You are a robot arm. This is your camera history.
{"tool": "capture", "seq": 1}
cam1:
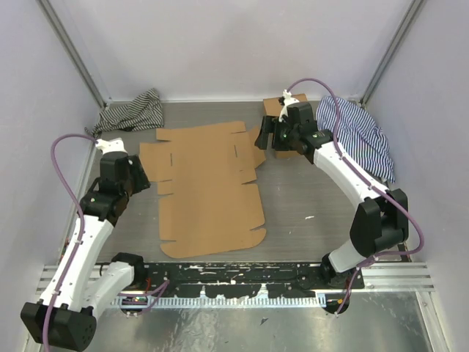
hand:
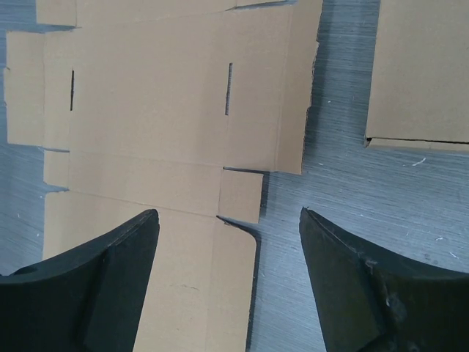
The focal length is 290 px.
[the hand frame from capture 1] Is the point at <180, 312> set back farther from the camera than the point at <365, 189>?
yes

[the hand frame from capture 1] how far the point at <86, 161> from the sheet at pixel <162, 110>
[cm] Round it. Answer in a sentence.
A string stretched from the point at <86, 161> to the sheet at pixel <162, 110> would measure 15 cm.

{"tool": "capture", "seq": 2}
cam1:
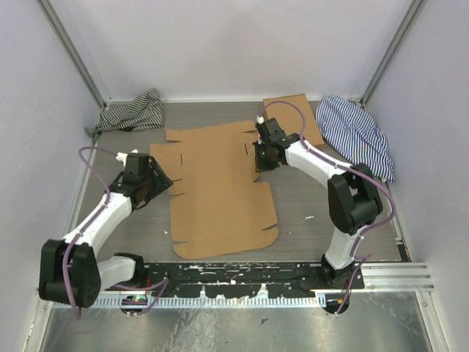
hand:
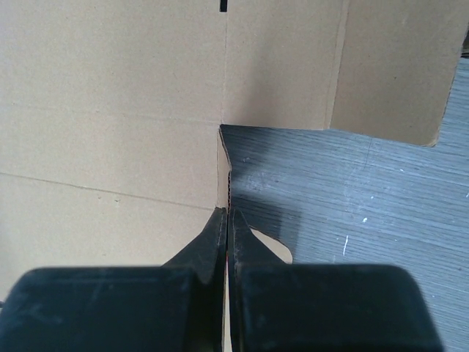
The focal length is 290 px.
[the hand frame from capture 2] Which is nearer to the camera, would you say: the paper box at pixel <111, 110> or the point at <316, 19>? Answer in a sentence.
Looking at the paper box at pixel <111, 110> and the point at <316, 19>, the camera sits closer to the point at <316, 19>.

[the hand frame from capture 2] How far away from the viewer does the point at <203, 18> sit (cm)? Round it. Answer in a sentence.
From where the picture was taken, the point at <203, 18> is about 17 cm away.

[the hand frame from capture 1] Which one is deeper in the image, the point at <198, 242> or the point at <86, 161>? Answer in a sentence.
Between the point at <198, 242> and the point at <86, 161>, the one that lies farther from the camera is the point at <86, 161>.

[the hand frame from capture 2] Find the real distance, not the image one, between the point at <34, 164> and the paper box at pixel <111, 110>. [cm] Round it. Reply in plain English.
Straight-line distance, the point at <34, 164> to the paper box at pixel <111, 110>: 9 cm.

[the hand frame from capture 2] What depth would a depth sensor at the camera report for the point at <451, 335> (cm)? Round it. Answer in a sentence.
The distance from the camera to the point at <451, 335> is 22 cm.

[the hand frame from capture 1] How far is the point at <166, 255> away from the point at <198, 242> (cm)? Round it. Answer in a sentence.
The vector from the point at <166, 255> to the point at <198, 242> has a length of 5 cm.

